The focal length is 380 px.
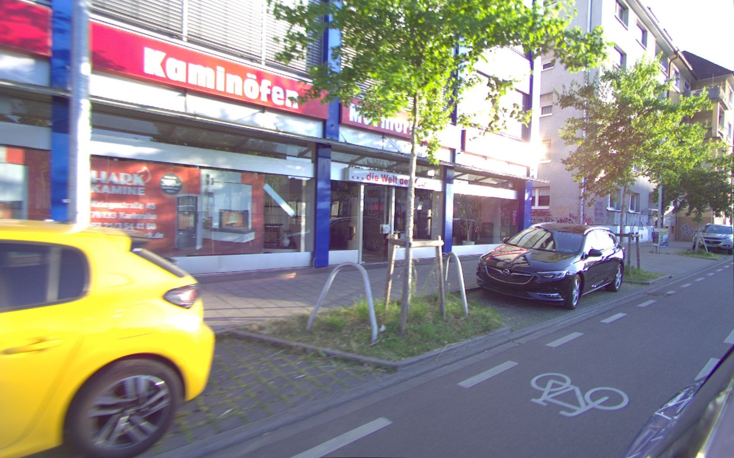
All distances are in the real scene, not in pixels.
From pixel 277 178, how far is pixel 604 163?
30.6 ft

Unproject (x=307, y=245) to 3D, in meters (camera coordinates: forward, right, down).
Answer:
(9.91, -1.43, 0.53)

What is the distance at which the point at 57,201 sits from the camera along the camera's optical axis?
6.23m

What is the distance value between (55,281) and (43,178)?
17.7 ft

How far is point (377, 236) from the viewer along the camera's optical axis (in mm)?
15197

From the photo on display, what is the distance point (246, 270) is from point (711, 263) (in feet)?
58.4

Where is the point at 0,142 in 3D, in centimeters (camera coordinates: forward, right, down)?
(589, -561, -123)

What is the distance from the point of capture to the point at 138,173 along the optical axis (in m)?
7.13

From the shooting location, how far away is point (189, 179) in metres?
7.73

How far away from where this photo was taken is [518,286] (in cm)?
686

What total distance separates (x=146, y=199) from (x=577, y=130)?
1234cm

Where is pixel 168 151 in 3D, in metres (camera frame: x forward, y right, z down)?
(7.36, -3.76, -1.36)

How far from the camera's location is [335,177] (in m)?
9.92

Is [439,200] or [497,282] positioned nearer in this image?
[497,282]

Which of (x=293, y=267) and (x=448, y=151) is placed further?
(x=448, y=151)

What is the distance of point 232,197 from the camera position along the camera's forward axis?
8.29m

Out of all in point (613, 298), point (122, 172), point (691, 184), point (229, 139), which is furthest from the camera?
point (691, 184)

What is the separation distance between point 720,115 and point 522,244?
37.4m

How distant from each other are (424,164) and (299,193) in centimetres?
463

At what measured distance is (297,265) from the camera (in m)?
9.31

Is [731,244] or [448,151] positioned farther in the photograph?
[731,244]

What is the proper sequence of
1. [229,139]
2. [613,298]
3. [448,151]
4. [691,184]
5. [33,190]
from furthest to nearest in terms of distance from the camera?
[691,184], [448,151], [229,139], [613,298], [33,190]

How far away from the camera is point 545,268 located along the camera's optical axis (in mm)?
6705
